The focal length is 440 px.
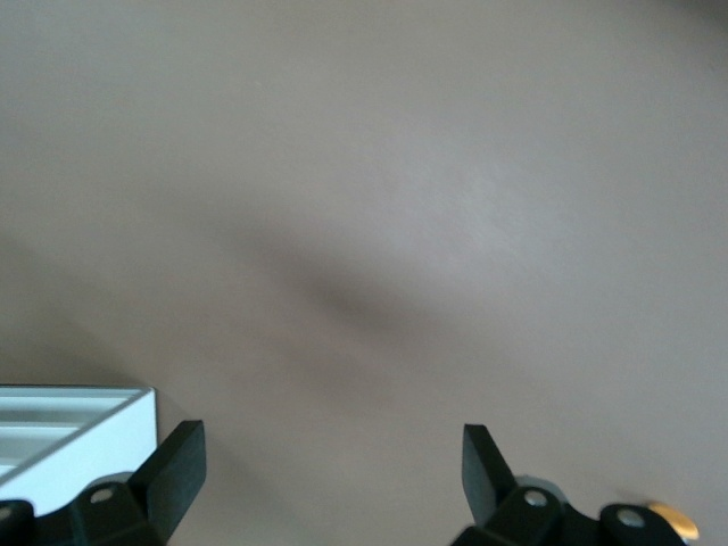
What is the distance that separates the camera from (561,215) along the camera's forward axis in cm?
41.0

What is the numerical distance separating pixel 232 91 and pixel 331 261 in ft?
0.63

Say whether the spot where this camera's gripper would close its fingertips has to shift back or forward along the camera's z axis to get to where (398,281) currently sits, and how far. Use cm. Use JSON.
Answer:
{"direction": "forward", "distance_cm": 26.9}

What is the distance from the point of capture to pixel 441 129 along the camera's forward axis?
413mm

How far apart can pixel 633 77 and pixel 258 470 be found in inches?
20.88

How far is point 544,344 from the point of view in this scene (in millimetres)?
425

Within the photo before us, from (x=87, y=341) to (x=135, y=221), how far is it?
0.14 metres

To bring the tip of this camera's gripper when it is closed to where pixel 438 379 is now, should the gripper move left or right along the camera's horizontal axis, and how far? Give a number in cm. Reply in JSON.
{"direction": "right", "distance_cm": 8.2}

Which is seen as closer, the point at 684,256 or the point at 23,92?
the point at 684,256

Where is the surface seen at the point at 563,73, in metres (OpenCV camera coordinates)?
(0.179, -0.183, 0.397)

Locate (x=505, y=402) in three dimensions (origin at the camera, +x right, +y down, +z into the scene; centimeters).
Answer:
(13.8, 12.6, 43.5)

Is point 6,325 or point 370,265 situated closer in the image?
point 370,265

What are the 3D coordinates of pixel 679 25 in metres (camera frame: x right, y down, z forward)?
(0.275, -0.219, 0.384)

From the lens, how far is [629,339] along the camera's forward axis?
0.42 m

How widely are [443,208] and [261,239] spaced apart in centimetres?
18.2

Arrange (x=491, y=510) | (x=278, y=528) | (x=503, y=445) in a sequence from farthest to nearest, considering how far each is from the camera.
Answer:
(x=278, y=528) > (x=503, y=445) > (x=491, y=510)

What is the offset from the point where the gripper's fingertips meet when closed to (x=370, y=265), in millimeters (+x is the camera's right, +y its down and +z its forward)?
(14, -69, 270)

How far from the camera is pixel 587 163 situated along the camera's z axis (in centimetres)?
40.3

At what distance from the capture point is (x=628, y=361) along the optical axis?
419 mm

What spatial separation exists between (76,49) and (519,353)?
53.4cm

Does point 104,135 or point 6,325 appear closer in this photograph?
point 104,135

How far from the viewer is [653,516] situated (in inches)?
3.79

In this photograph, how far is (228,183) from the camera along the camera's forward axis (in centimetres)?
43.8

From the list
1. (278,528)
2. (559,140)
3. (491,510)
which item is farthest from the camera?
(278,528)

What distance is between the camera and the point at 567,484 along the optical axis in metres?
0.44

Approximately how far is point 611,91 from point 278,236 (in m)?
0.34

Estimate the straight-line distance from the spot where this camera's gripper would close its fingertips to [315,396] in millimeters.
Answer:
300
